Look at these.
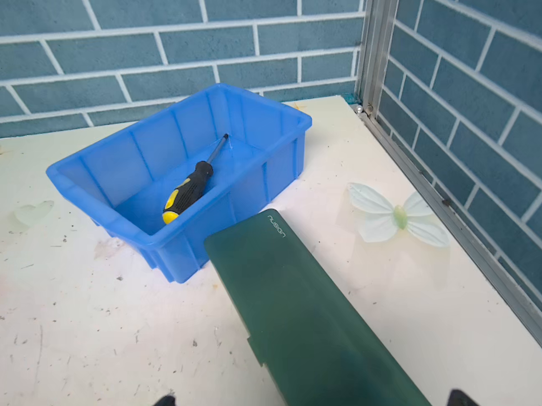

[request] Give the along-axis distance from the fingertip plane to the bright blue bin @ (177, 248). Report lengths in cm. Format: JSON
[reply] {"result_cm": 12.8}
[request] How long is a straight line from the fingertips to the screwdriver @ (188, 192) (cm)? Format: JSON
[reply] {"result_cm": 22.8}
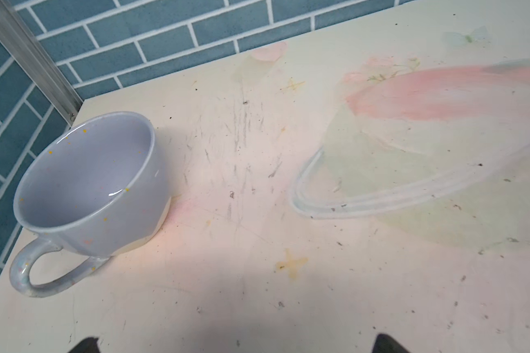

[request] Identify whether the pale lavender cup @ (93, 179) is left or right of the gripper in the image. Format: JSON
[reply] {"result": "left"}
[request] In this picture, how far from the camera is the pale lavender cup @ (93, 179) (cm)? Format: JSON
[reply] {"result_cm": 26.9}
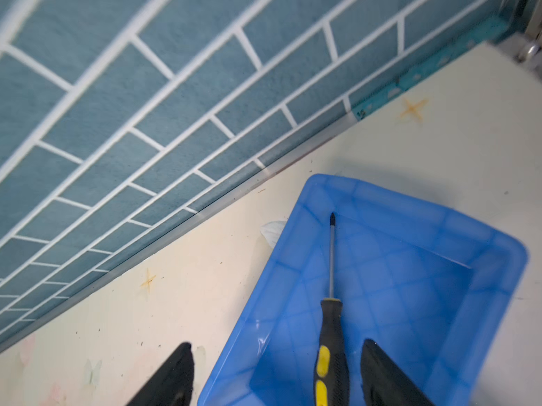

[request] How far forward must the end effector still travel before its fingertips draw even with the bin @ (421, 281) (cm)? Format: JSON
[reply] {"result_cm": 8.2}
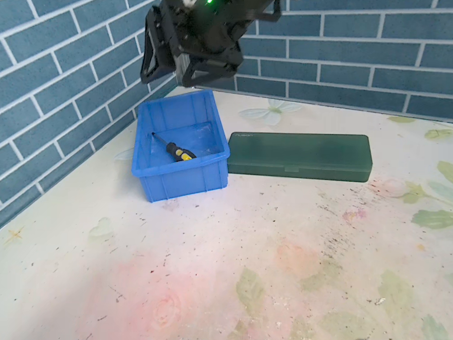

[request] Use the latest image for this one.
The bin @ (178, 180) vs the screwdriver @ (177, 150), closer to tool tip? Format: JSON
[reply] {"result": "bin"}
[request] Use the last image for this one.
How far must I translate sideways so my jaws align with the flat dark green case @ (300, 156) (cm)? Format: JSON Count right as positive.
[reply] {"right_cm": 14.0}
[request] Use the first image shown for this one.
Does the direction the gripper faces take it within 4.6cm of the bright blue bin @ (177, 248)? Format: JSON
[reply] {"result": false}
